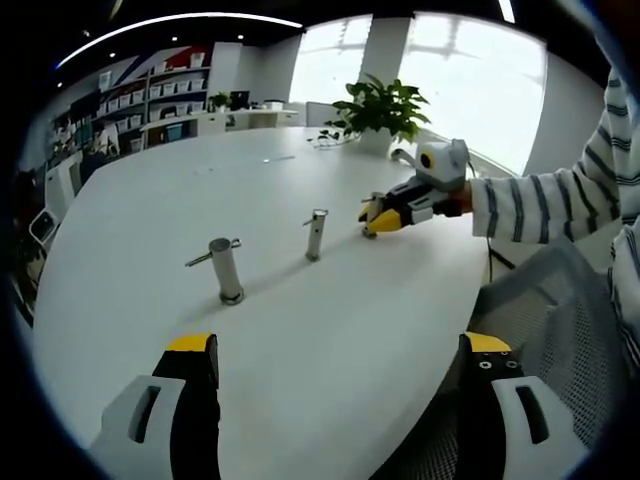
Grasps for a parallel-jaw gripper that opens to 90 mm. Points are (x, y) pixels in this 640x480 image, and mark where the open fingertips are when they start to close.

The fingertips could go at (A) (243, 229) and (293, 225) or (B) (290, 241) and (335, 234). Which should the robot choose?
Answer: B

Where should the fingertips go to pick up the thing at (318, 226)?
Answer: [[300, 224], [333, 248]]

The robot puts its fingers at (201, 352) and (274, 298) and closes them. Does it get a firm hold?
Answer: No

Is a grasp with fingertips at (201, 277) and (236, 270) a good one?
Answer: No

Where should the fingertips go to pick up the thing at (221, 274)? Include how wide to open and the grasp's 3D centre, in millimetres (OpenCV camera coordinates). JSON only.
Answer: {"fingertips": [[200, 264], [259, 270]], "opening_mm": 59, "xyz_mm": [-96, 22, 174]}

